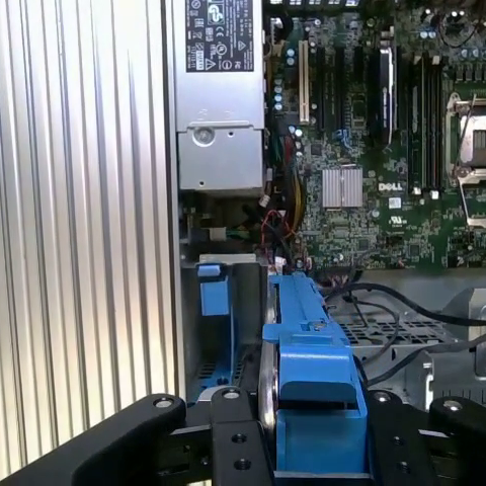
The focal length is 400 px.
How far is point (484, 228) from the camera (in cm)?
45.9
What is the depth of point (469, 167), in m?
0.451
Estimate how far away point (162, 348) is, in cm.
49.6
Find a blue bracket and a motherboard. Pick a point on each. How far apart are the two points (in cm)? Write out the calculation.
Blue bracket: pixel (319, 439), depth ~ 9.9 cm
Motherboard: pixel (418, 113), depth ~ 44.5 cm
Gap across the image ~ 25.4 cm
Depth gap = 44.5 - 9.9 = 34.6 cm
Distance = sqrt(gap across the image**2 + depth gap**2) = sqrt(25.4**2 + 34.6**2) = 42.9 cm
